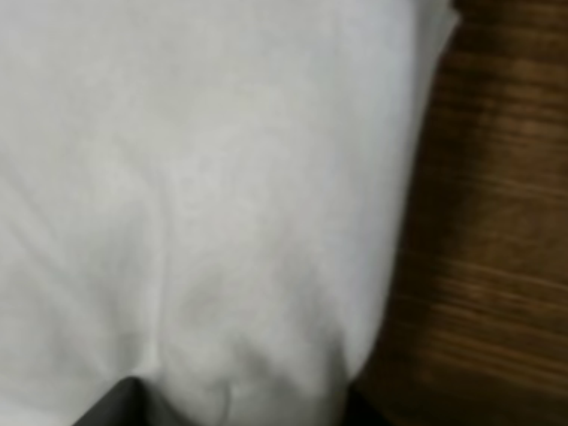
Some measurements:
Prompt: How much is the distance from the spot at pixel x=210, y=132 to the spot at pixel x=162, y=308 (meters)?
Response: about 0.04 m

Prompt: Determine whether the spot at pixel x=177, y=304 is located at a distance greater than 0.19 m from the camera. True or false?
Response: false

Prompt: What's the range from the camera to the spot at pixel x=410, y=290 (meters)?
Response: about 0.10 m

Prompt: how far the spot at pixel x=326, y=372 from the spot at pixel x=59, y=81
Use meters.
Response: about 0.09 m

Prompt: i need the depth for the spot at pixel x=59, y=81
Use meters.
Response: about 0.11 m

